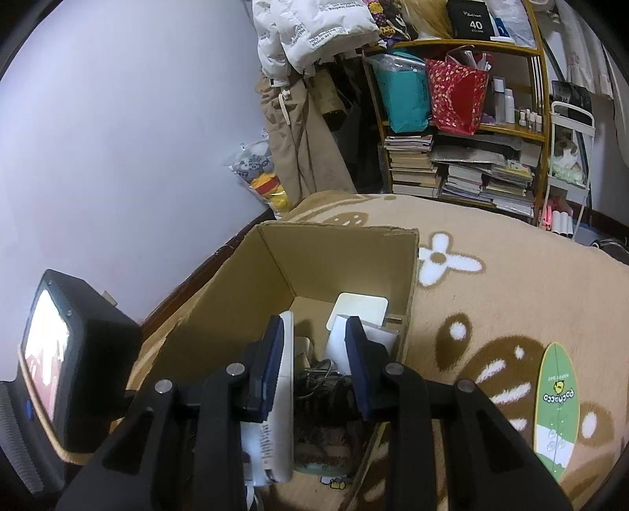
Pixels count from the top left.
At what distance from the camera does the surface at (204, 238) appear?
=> About 41.8 inches.
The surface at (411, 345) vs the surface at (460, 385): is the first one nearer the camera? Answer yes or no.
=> No.
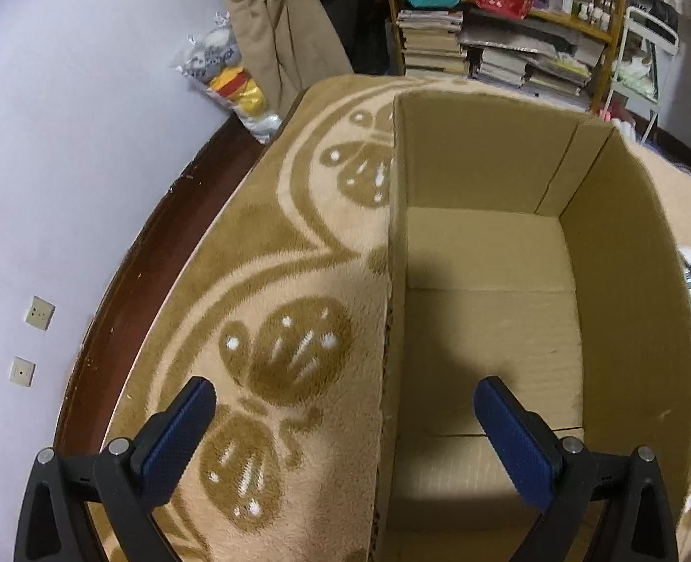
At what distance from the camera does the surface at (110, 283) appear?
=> About 31.4 inches.
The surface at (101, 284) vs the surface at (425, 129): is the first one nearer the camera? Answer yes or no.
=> No.
